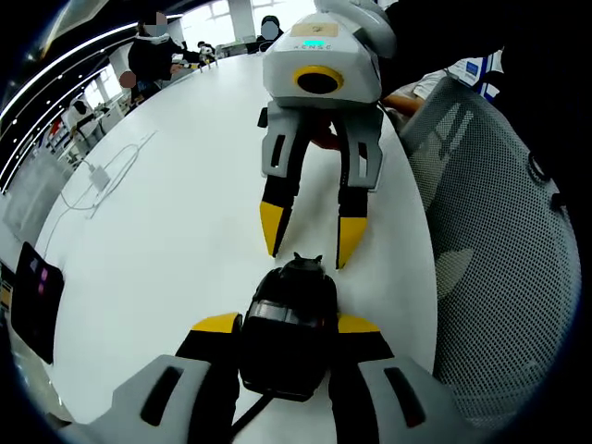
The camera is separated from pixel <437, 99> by 19 cm.
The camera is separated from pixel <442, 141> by 21 cm.
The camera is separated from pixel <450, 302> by 15 cm.
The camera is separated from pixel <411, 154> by 28 cm.
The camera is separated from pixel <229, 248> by 20 cm.
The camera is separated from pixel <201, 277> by 18 cm.
